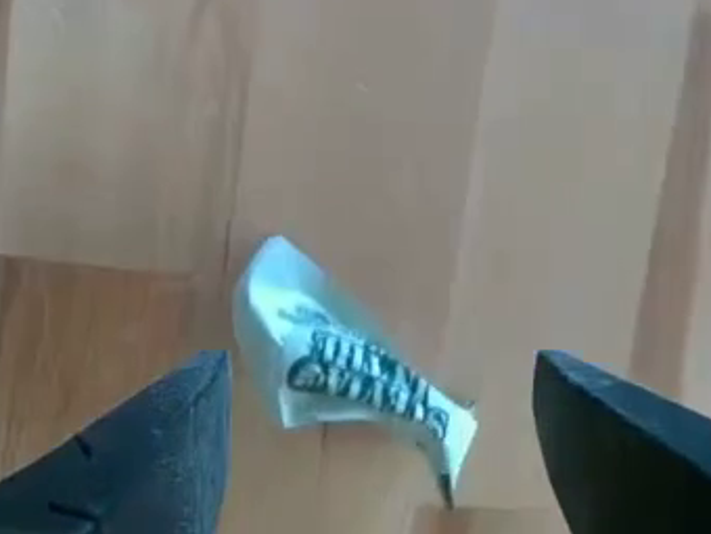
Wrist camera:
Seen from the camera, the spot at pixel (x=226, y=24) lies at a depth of 5.0 in.
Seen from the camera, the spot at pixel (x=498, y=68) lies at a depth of 5.5 in.
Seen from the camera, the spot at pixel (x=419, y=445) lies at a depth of 5.7 in.
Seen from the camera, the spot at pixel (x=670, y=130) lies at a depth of 5.8 in.
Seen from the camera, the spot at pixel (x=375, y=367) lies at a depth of 5.1 in.
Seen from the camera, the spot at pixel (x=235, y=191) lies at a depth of 5.2 in.
